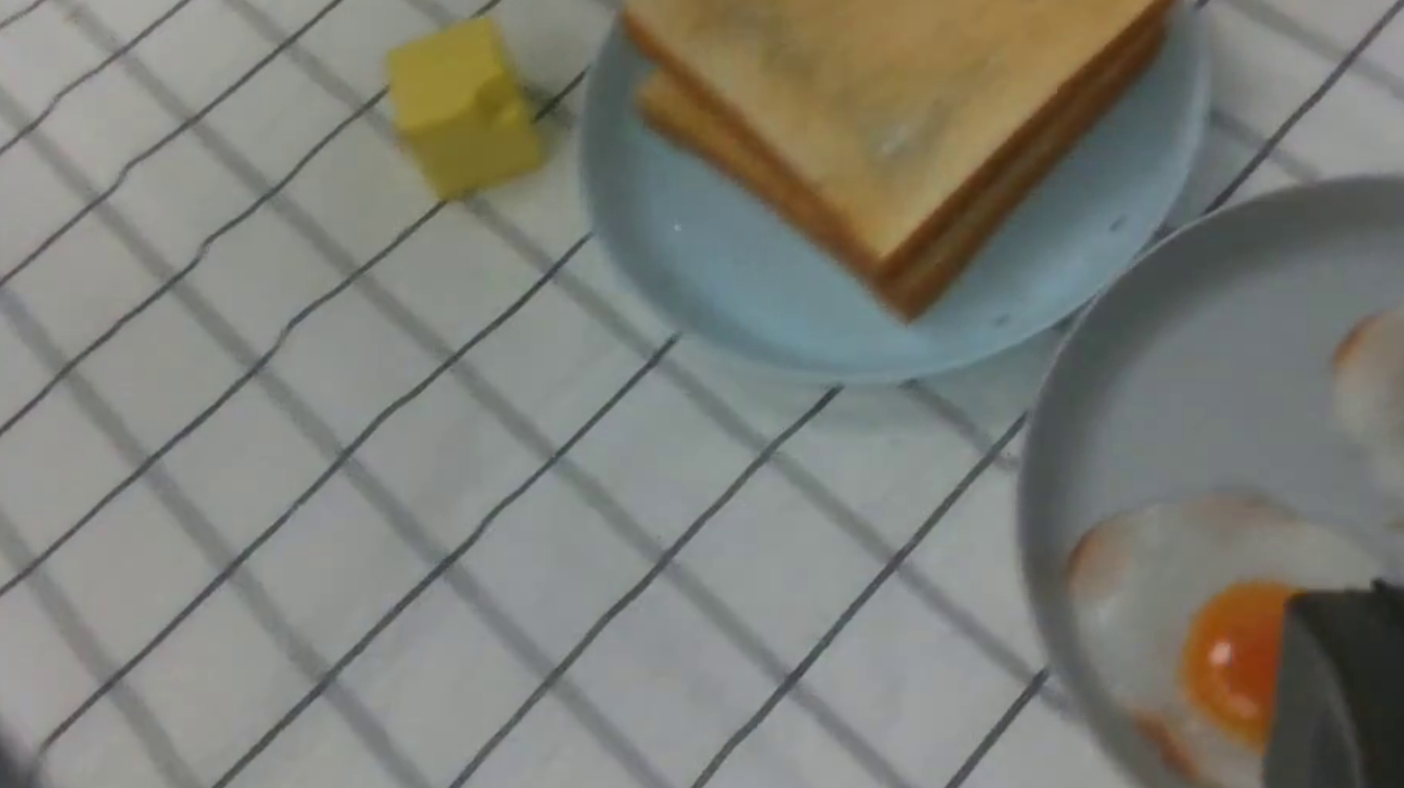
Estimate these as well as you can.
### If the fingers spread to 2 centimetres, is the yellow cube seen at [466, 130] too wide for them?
Yes.

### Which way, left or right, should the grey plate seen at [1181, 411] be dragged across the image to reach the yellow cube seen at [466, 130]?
Left.

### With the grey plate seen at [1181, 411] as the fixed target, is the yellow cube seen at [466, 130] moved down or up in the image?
Down.

